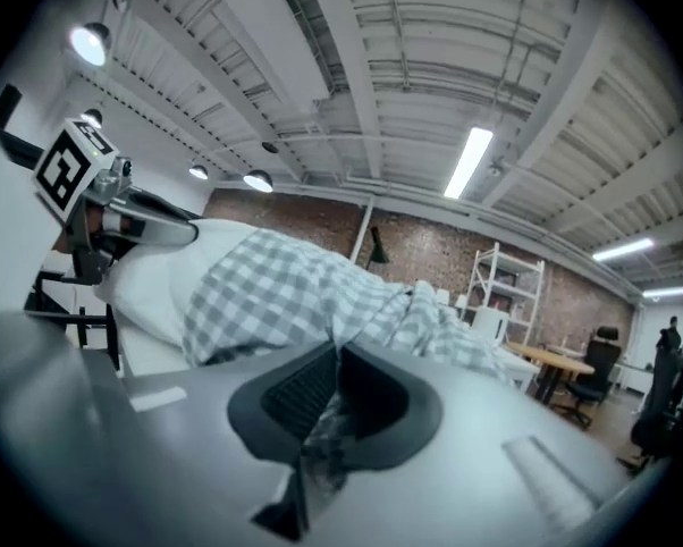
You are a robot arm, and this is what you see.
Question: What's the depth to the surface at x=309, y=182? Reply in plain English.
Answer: The camera is separated from the surface at x=309, y=182 by 3.718 m.

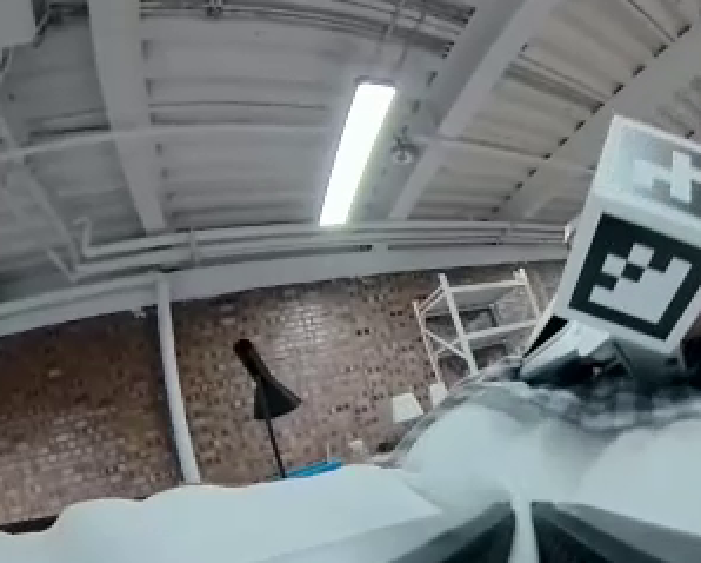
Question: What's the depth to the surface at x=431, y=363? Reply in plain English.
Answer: The camera is separated from the surface at x=431, y=363 by 3.184 m.

